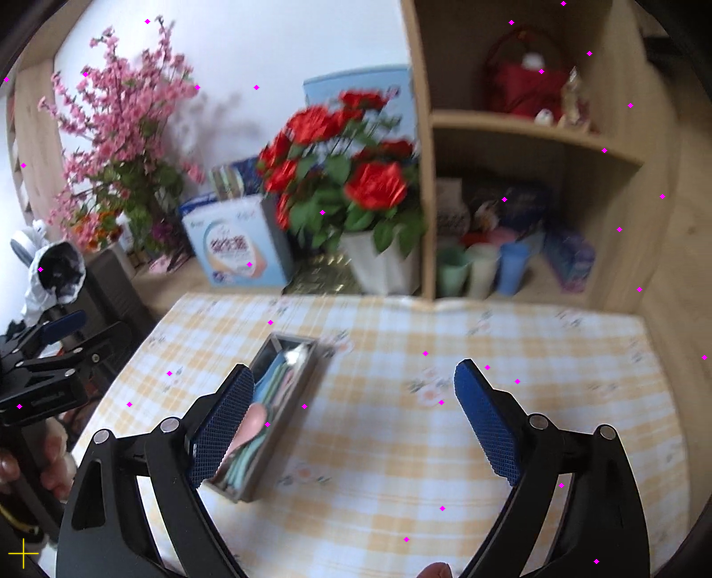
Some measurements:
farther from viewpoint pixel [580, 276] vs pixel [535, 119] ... Pixel [580, 276]
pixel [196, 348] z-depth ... 52.1 cm
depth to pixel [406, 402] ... 37.1 cm
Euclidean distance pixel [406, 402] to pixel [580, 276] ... 51.1 cm
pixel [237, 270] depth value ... 70.5 cm
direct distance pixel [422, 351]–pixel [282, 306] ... 32.0 cm
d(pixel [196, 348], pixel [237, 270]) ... 26.0 cm
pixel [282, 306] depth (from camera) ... 59.6 cm
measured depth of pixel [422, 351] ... 44.1 cm
